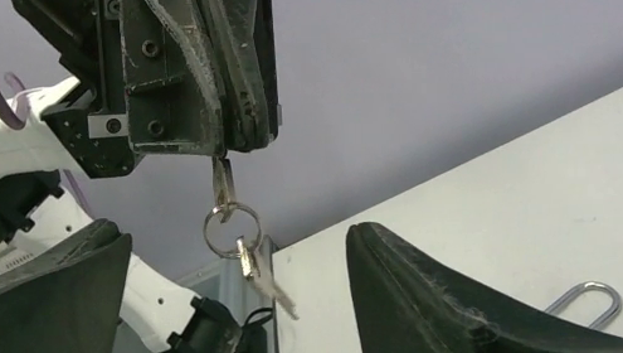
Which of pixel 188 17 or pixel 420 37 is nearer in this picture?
pixel 188 17

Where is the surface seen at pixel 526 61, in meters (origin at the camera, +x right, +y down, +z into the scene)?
(0.292, -0.158, 0.782)

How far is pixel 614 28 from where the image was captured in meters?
0.771

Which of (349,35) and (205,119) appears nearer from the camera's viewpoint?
(205,119)

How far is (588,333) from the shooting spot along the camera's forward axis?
7.9 centimetres

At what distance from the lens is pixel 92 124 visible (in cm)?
21.0

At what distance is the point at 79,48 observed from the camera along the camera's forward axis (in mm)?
288

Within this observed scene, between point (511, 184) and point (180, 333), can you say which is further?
point (511, 184)

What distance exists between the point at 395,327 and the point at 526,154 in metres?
0.715

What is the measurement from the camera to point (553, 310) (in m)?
0.569

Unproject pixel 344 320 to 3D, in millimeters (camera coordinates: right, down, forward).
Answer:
(38, 177, 687)

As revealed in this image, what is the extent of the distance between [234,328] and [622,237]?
41.6 cm

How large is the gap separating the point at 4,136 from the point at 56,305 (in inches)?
14.49

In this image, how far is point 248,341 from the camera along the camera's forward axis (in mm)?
717

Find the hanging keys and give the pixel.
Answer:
(258,271)

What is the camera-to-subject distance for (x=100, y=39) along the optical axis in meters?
0.215

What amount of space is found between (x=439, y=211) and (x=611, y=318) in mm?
259

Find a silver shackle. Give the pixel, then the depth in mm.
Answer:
[585, 303], 562 mm

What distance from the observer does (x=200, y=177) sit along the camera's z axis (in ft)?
2.708
